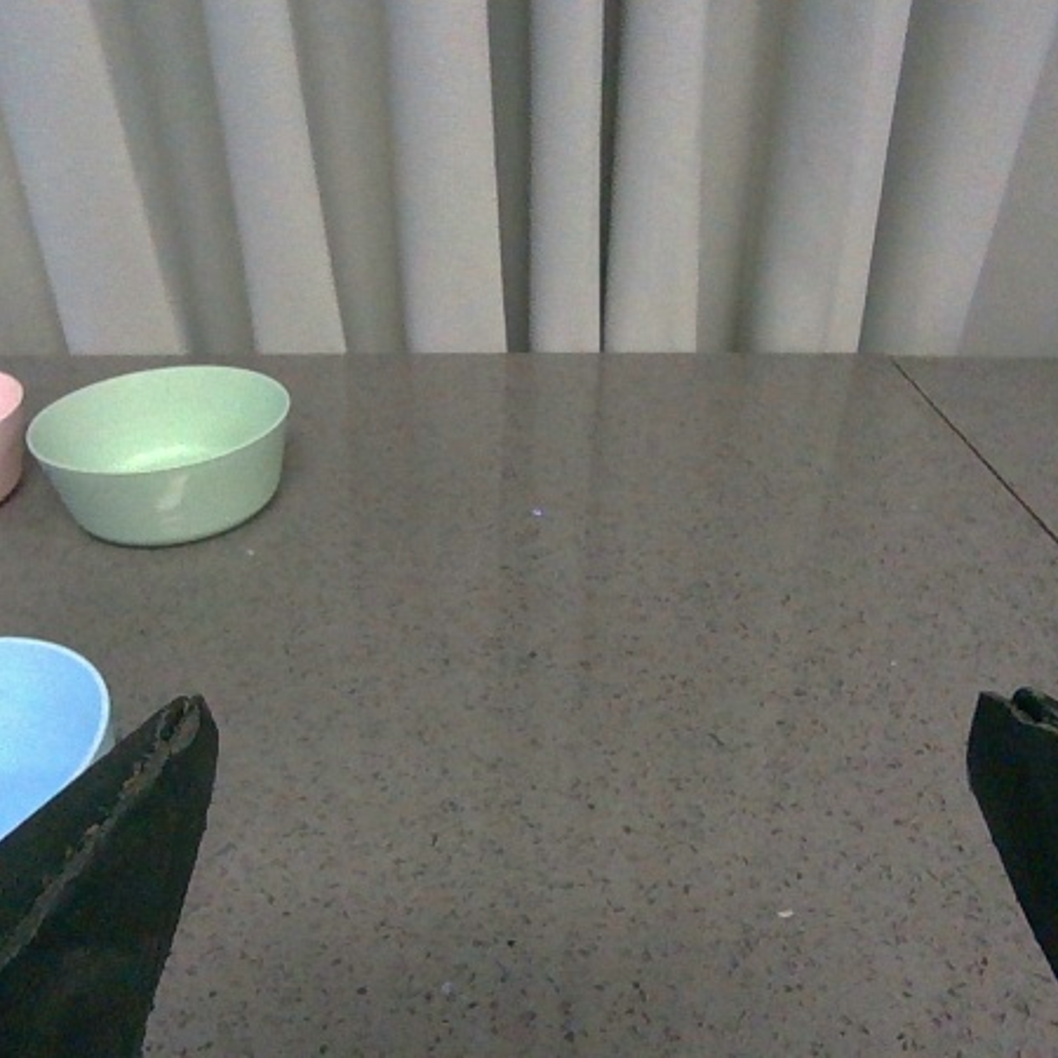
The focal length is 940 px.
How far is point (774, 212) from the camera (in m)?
0.604
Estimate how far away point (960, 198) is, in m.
0.583
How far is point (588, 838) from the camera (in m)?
0.279
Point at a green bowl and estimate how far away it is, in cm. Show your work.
Pixel: (193, 476)
Edge pixels: (36, 456), (280, 456)
Span in pixels = 280 - 36 = 244 px
Real span ≈ 11.1 cm
Distance from the camera = focal length · real span / span in pixels = 940 · 11.1 / 244 = 42.8 cm
